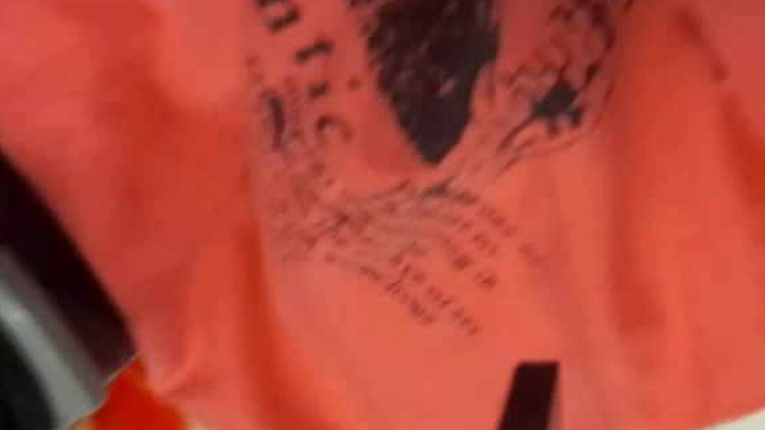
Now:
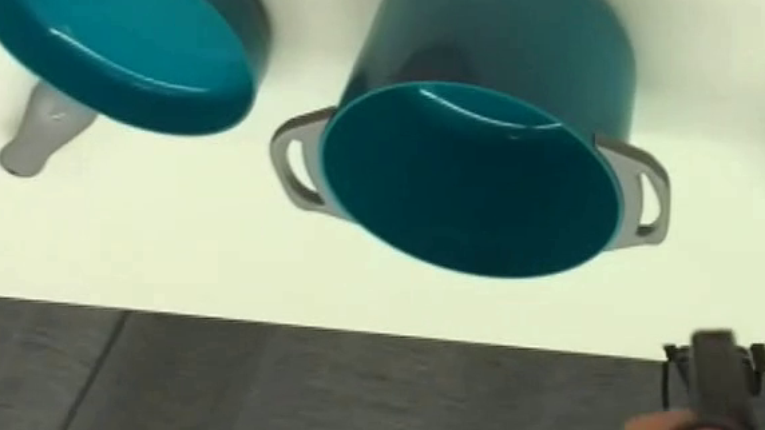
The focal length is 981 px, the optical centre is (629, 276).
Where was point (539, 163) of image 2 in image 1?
out of view
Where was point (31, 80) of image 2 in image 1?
out of view
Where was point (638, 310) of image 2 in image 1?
out of view
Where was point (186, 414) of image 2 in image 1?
out of view
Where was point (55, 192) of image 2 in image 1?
out of view
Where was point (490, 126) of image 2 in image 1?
out of view
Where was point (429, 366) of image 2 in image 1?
out of view
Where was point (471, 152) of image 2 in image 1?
out of view
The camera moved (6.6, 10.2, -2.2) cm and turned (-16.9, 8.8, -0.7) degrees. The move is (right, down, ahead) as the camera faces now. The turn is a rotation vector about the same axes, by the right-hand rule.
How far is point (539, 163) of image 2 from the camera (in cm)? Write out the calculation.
Match in image 1: out of view, so can't triangulate
Depth ≈ 43.9 cm
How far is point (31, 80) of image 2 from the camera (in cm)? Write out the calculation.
Match in image 1: out of view, so can't triangulate
Depth ≈ 48.6 cm
